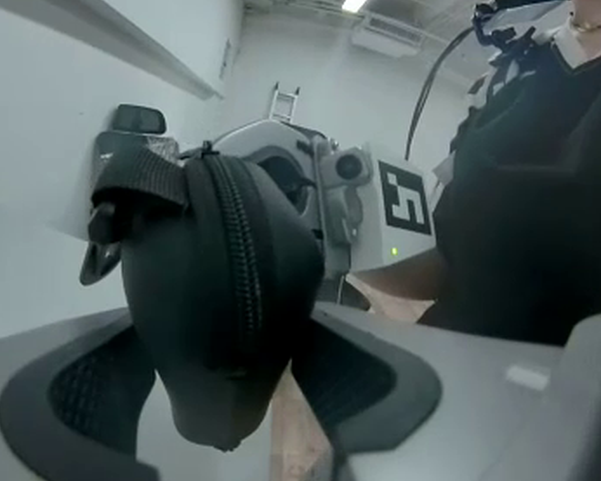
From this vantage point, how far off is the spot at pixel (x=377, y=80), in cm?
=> 347.2
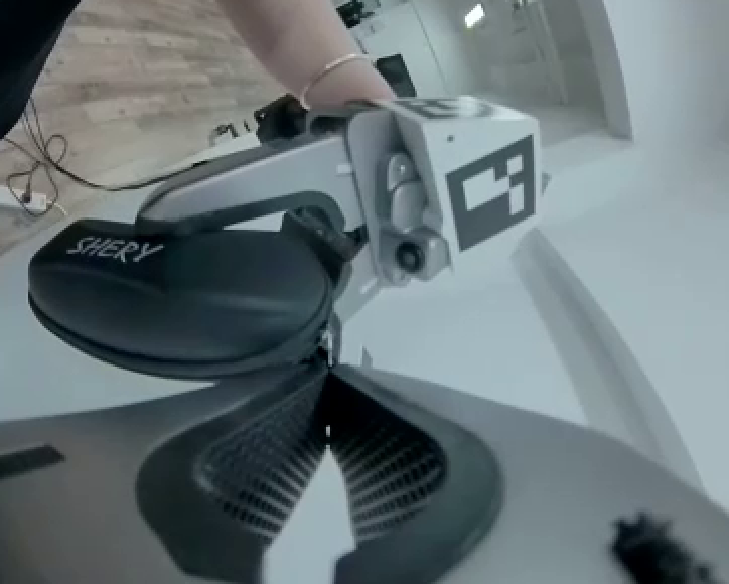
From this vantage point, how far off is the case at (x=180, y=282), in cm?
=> 9.8
